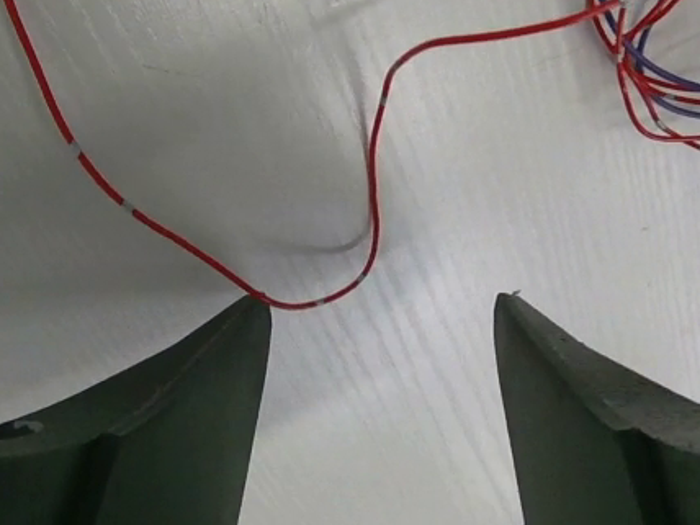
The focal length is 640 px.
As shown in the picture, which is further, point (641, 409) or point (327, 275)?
point (327, 275)

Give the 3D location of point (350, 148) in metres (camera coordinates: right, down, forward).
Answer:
(0.000, -0.027, 0.149)

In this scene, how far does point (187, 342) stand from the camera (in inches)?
4.41

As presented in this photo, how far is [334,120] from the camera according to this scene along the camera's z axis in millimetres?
145

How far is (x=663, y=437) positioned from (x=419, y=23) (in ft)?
0.345

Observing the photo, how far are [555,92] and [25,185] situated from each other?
126 mm

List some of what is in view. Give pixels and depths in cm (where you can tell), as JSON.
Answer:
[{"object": "desk", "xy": [187, 77], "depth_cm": 12.9}, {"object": "red cable", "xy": [373, 177]}]

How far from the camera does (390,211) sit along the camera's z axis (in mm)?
161

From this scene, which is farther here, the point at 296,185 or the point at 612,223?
the point at 612,223

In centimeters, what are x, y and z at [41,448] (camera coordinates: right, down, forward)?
(-2.9, 1.8, 6.3)

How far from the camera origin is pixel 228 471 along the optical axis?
11.5 centimetres

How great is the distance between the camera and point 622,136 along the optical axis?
7.02 inches

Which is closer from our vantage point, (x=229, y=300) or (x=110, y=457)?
(x=110, y=457)

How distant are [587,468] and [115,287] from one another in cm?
10.6

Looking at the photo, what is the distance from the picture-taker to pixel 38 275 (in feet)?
0.449

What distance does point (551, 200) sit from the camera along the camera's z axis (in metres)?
0.179

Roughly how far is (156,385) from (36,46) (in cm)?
6.8

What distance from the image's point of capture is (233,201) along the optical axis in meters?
0.145
